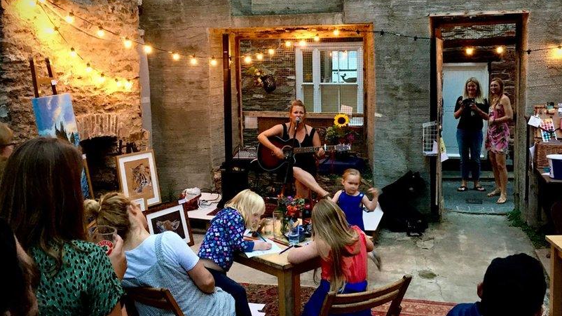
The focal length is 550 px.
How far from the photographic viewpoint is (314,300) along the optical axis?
147 inches

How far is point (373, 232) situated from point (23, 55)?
426 centimetres

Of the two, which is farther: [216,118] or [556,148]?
[216,118]

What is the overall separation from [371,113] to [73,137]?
421 centimetres

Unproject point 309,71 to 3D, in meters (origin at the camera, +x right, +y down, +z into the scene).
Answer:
(0.52, -1.58, 9.92)

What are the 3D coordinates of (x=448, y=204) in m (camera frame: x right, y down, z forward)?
(2.57, 0.71, 8.32)

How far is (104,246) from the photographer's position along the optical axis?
2547 mm

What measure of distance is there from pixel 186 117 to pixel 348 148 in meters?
2.45

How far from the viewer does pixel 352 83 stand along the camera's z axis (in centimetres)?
974

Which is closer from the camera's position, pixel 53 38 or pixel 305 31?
pixel 53 38

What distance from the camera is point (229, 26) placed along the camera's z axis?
7.69 m

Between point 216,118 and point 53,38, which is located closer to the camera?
point 53,38

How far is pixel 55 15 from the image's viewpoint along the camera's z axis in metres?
5.74

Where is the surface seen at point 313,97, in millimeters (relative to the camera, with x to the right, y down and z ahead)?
(597, -1103, 9997)

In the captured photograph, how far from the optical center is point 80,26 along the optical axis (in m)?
6.18

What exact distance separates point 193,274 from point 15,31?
3243 millimetres

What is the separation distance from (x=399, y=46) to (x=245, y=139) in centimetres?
360

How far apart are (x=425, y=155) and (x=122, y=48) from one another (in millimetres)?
4218

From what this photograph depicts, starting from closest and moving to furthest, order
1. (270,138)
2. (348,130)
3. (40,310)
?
(40,310) < (270,138) < (348,130)

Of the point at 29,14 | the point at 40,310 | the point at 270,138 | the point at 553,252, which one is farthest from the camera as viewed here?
the point at 270,138

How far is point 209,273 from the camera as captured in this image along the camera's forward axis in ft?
11.6

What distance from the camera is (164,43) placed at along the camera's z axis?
7.94m

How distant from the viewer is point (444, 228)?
726 centimetres
